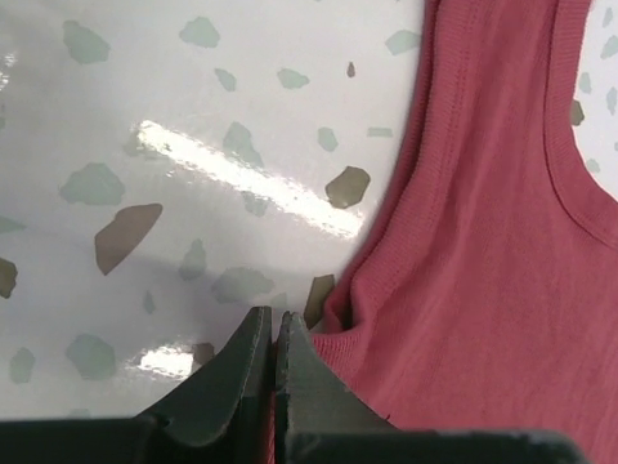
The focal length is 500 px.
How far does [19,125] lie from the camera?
141 mm

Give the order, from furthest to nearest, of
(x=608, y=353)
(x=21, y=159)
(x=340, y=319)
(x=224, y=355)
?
(x=608, y=353) → (x=340, y=319) → (x=21, y=159) → (x=224, y=355)

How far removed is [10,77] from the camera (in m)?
0.138

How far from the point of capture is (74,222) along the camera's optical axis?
151 millimetres

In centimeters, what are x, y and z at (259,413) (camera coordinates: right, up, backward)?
(-0.8, -3.0, -8.2)

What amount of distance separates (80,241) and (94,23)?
0.064 meters

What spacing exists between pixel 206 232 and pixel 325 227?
0.044 meters

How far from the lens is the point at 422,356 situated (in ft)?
0.686

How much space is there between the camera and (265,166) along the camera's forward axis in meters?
0.172

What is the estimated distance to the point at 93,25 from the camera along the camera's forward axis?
0.144 m

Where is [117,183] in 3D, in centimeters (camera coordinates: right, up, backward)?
(-5.9, 1.5, -15.4)

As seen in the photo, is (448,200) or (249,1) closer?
(249,1)

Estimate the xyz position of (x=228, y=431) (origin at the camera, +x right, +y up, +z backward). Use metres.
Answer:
(-0.011, -0.026, -0.066)

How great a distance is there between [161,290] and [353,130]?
88 millimetres

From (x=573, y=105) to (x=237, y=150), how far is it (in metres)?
0.157

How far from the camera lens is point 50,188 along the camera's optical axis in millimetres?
147

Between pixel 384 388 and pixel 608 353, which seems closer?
pixel 384 388

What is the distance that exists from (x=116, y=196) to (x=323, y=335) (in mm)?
87

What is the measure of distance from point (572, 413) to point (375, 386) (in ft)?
0.441

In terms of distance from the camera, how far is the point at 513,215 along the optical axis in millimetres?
221

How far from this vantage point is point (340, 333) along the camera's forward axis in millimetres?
189

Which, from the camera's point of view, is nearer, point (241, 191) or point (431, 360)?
point (241, 191)

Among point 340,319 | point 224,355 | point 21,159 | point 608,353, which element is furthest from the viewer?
point 608,353
